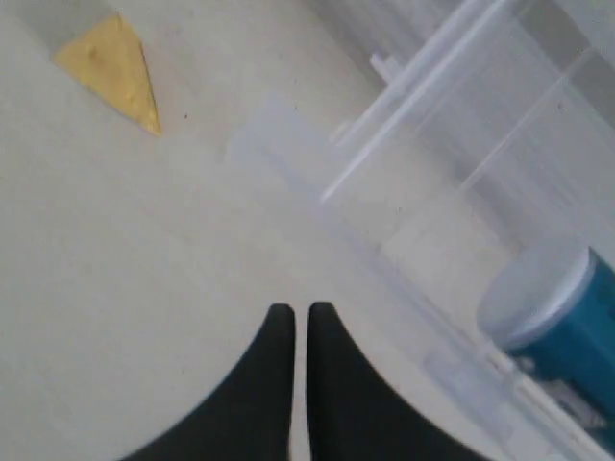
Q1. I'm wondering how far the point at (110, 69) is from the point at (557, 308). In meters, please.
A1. 0.277 m.

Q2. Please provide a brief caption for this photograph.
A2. Gripper above a pale surface with assorted objects

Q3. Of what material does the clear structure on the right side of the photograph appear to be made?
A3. Transparent plastic

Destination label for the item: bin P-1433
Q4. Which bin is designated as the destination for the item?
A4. The item should go in bin P-1433.

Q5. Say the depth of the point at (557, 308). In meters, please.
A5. 0.122 m.

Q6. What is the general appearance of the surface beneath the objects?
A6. A plain, pale, off-white surface

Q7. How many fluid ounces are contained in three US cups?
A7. Three US cups contain 24 US fluid ounces.

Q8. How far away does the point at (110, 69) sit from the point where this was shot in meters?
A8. 0.295 m.

